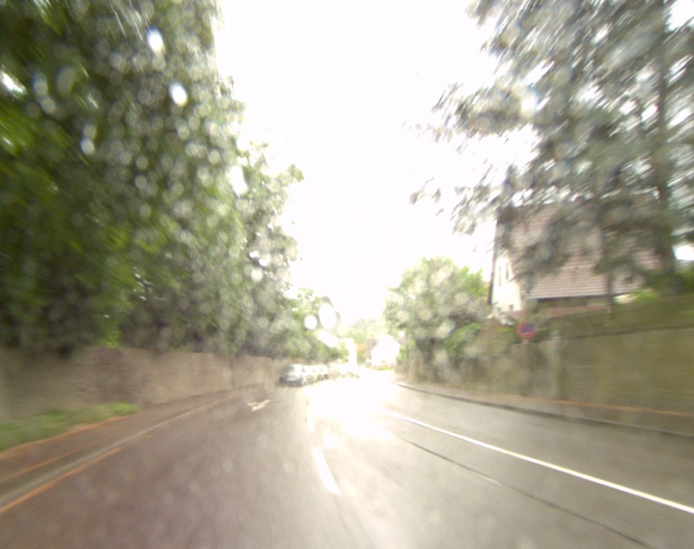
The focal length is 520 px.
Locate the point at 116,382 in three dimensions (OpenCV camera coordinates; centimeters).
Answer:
(-811, 366, 1660)

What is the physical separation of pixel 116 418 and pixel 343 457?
8860 mm

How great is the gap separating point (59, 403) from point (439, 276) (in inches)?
1102

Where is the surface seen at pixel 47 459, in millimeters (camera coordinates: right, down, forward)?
(-5347, 3206, 8015)

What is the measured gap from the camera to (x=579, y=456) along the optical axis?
363 inches

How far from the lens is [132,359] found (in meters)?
18.2

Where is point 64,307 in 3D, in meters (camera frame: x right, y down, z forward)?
(-7.71, 0.80, 12.94)

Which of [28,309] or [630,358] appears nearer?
[28,309]

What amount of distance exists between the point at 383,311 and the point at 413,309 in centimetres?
474

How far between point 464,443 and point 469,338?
54.6ft

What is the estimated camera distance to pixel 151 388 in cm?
1948

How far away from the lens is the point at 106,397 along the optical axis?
1586 centimetres

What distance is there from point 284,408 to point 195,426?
5.37 m

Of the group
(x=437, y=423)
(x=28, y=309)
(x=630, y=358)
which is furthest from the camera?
(x=630, y=358)

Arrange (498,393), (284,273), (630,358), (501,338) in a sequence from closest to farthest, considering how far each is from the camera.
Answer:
(630,358) → (498,393) → (501,338) → (284,273)

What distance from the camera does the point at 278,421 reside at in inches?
550

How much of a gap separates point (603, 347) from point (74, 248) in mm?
15002

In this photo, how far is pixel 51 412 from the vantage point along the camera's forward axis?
12.5 m

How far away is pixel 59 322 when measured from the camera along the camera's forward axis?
12017mm

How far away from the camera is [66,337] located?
11836 mm

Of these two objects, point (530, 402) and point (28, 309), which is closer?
point (28, 309)

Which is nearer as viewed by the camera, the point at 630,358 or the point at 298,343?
the point at 630,358

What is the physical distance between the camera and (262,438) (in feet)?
36.9
